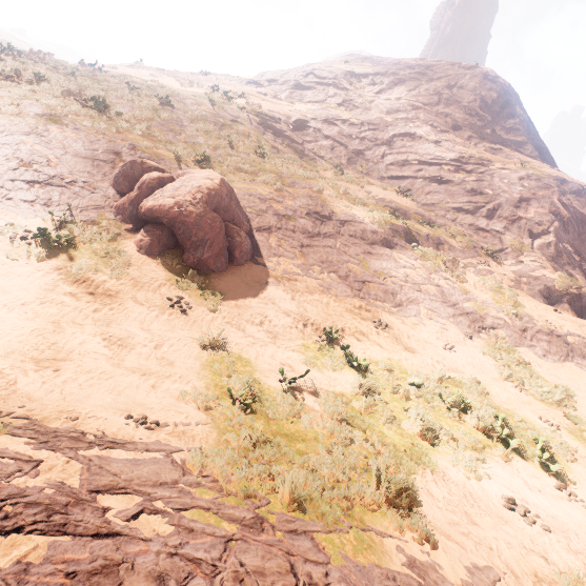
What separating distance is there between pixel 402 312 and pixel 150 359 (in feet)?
31.6

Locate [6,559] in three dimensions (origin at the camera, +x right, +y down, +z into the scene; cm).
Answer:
(-171, 158, 208)

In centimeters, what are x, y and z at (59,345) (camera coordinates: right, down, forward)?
(-460, 102, 671)

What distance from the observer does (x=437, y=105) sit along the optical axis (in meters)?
32.7

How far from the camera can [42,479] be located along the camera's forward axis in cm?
308

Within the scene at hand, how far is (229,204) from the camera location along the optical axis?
12394 mm

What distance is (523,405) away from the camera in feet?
33.6

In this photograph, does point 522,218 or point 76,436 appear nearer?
point 76,436

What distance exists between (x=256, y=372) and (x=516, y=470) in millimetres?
5882

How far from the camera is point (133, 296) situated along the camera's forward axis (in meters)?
9.11

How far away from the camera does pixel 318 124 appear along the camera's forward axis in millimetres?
27101

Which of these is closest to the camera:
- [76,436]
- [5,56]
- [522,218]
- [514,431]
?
[76,436]

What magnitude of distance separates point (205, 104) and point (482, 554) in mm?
23617

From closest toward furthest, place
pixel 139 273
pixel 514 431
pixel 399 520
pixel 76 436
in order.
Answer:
pixel 76 436 → pixel 399 520 → pixel 514 431 → pixel 139 273

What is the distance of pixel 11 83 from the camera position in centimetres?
1511

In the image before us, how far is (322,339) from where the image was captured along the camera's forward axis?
396 inches

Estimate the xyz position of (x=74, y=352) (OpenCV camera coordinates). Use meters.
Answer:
(-4.26, 1.15, 6.63)

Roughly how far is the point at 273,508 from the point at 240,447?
57.8 inches

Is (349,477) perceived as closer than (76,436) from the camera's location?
No

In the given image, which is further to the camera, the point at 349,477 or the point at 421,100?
the point at 421,100

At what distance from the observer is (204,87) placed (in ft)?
89.1

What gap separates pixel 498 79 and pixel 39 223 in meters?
46.8

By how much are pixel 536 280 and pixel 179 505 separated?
2024 cm
